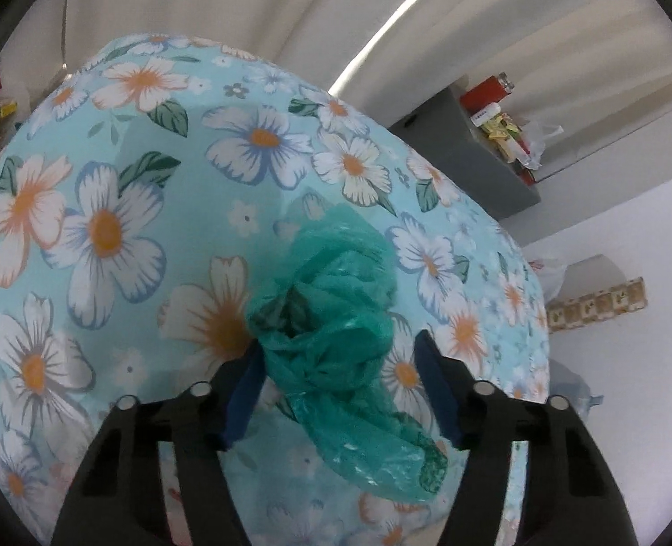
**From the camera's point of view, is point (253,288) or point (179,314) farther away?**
Of point (179,314) and point (253,288), the more remote from the camera is point (253,288).

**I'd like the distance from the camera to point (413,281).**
The depth of point (413,281) is 16.8 cm.

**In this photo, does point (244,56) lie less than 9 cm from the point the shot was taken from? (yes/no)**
No.

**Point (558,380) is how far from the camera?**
Point (558,380) lies at roughly 111.1 cm from the camera.

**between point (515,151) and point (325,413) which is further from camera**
Of the two, point (515,151) and point (325,413), the farther is point (515,151).

